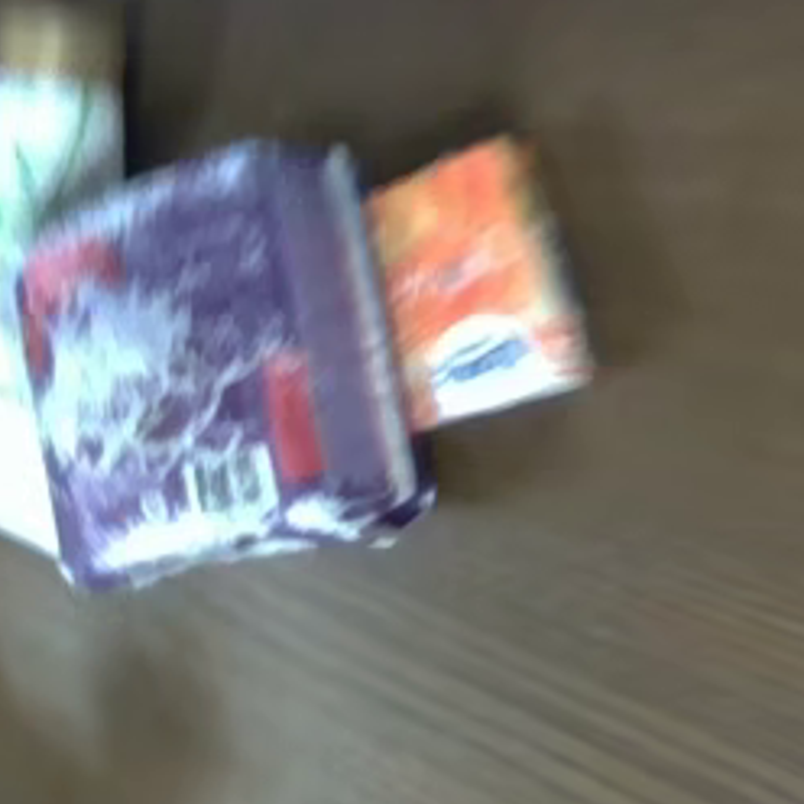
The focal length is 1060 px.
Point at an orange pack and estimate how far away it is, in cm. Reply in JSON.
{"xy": [491, 342], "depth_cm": 30.7}
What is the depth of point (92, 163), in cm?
40.7
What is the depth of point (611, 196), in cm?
31.7
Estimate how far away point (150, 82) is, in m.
0.43
